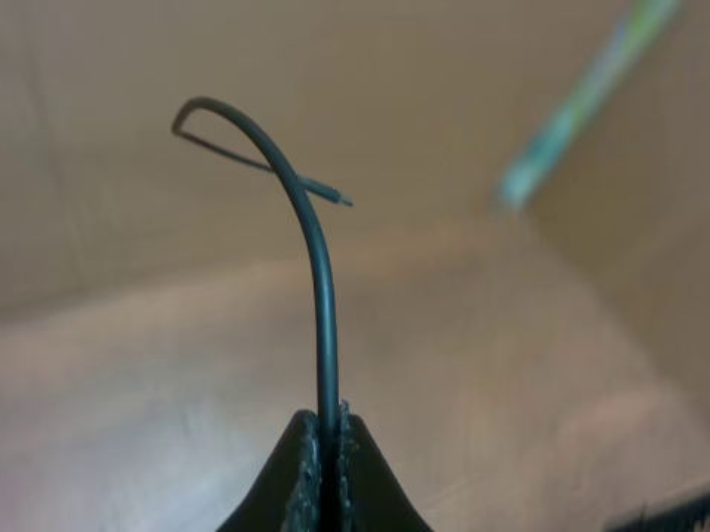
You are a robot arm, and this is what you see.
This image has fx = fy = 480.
Which would the camera see as farther away: the surface at [201, 417] or the surface at [533, 472]?
A. the surface at [201, 417]
B. the surface at [533, 472]
B.
Which would the camera see as farther away: the surface at [278, 189] or the surface at [394, 43]?
A. the surface at [394, 43]
B. the surface at [278, 189]
B.
Which would the camera see as farther away: the surface at [376, 330] or the surface at [40, 76]?
A. the surface at [376, 330]
B. the surface at [40, 76]
A.
How far from the camera would you say the surface at [144, 107] is?
A. 0.197 m
B. 0.411 m
C. 0.284 m
D. 0.595 m
B.
how far apart the surface at [201, 417] and the surface at [40, 76]
A. 0.356 m
B. 0.709 m
C. 1.414 m
A.
